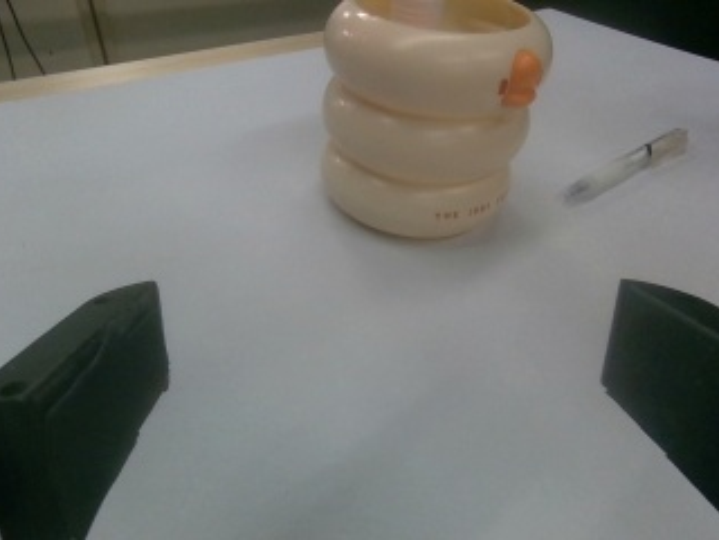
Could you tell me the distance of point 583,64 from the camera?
1.555 ft

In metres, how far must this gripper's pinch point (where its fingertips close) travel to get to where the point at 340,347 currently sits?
0.089

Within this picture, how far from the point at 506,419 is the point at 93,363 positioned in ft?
0.500

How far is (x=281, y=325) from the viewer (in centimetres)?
20.5

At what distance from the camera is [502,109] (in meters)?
0.208

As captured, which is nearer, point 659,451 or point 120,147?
point 659,451

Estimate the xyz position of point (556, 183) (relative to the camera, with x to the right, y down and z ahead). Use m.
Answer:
(0.121, -0.054, 0.307)

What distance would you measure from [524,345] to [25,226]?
0.245m

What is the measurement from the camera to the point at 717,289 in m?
0.244

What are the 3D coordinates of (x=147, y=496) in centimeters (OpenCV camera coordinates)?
(-6.7, 7.1, 14.9)

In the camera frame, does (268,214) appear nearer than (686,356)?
No

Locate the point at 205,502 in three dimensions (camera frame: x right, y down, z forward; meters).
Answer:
(-0.048, 0.073, 0.150)

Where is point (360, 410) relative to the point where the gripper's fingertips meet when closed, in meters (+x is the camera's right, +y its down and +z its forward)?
(-0.004, 0.044, 0.065)

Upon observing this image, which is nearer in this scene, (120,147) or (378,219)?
(378,219)

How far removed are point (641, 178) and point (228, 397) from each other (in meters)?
0.288

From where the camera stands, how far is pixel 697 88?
1.474 ft

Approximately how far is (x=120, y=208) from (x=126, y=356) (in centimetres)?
20.7

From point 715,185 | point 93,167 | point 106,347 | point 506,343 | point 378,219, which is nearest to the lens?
point 106,347

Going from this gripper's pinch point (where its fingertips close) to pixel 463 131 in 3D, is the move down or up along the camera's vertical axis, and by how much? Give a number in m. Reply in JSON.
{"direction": "up", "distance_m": 0.067}

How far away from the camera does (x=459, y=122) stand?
0.693ft

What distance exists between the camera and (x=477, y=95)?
0.648ft

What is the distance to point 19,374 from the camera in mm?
59

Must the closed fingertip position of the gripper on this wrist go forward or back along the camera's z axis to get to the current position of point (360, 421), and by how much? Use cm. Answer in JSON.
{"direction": "forward", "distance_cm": 6.1}

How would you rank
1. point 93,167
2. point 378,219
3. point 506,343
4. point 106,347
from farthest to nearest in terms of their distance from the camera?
1. point 93,167
2. point 378,219
3. point 506,343
4. point 106,347

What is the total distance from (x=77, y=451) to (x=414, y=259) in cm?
19.4

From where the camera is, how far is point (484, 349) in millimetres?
204

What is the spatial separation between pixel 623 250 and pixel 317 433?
19.0cm
